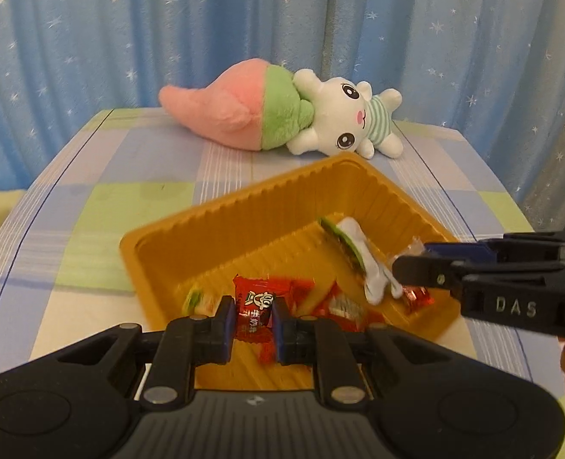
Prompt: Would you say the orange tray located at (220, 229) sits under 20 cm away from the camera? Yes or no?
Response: No.

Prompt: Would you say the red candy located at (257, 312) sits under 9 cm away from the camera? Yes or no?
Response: No.

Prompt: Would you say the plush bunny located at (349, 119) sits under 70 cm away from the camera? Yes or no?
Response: Yes.

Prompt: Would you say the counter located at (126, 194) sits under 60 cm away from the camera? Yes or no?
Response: Yes.

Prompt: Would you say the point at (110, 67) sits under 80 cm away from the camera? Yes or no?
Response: Yes.

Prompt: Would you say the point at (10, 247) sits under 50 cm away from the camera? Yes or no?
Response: Yes.

